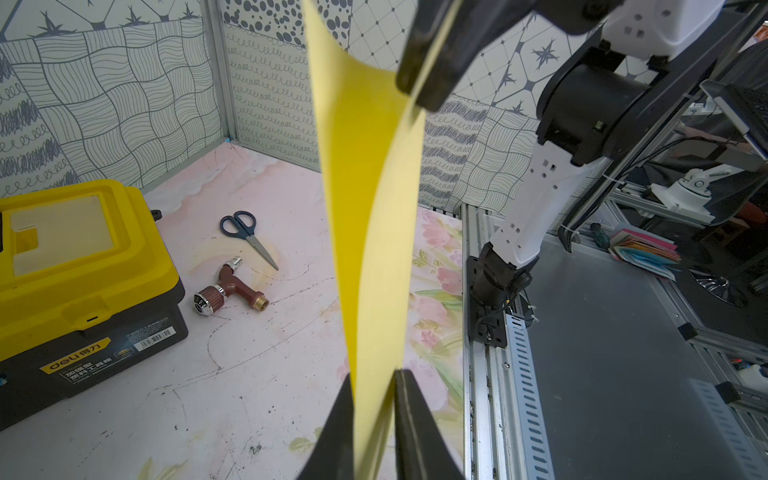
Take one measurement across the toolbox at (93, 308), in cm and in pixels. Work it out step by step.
True size ≈ 23.4 cm
Edge pixels: (93, 181), (93, 385)
Size in pixels = 385 − 181 = 204 px
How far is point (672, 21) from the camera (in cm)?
21.2
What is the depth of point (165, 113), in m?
0.62
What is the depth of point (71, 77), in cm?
43.7
